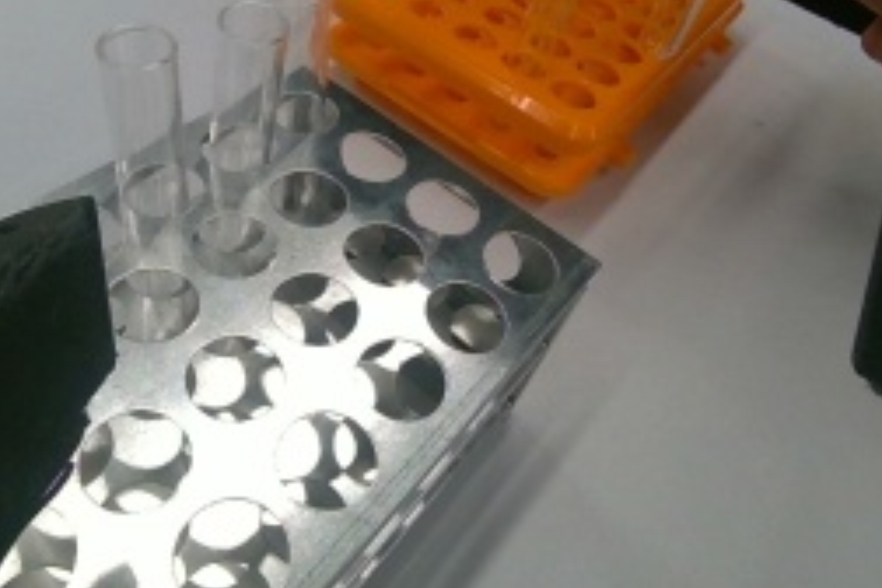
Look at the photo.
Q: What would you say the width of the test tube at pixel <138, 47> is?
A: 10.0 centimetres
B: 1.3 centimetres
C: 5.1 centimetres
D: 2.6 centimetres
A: B: 1.3 centimetres
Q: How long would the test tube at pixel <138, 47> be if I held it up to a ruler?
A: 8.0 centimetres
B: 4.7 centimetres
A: B: 4.7 centimetres
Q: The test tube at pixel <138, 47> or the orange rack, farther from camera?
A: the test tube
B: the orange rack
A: B: the orange rack
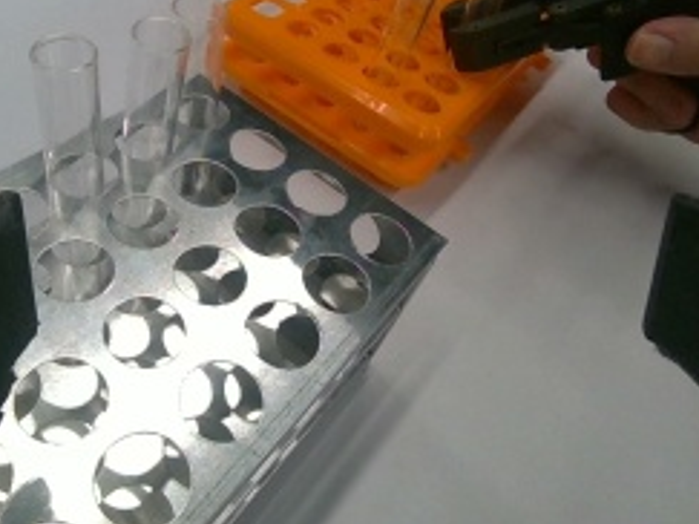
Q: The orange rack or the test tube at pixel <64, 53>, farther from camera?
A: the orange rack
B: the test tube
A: A: the orange rack
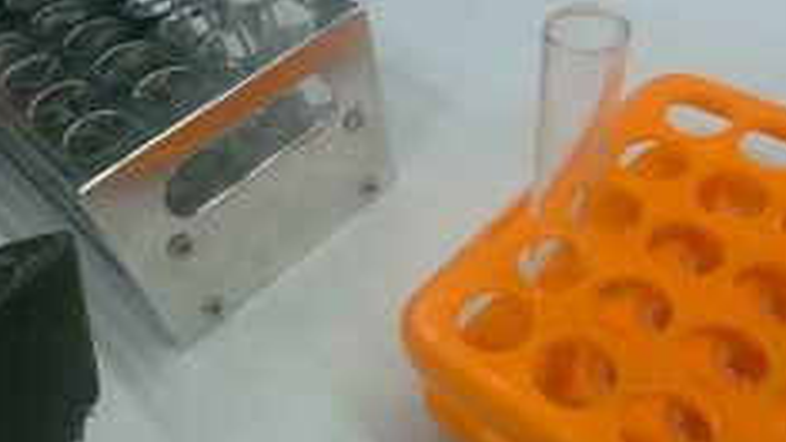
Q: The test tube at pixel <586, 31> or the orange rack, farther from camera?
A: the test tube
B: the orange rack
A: B: the orange rack
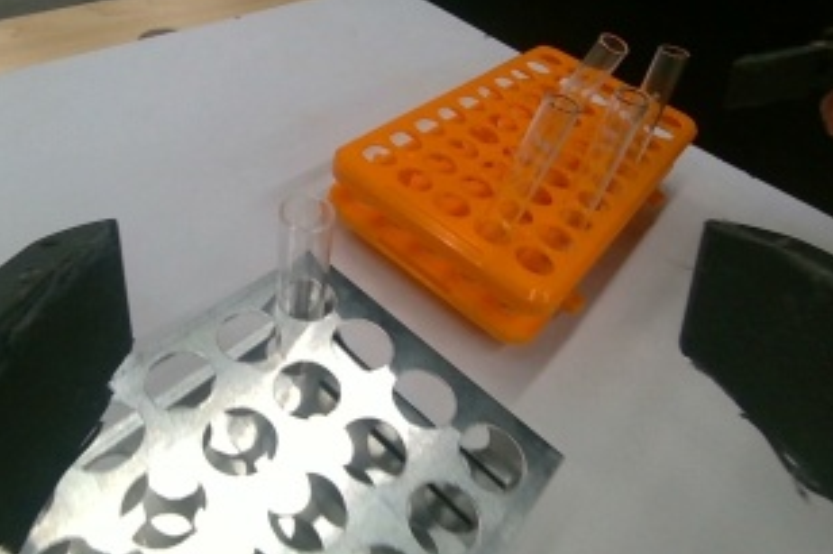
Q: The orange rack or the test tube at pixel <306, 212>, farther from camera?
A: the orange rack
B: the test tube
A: A: the orange rack
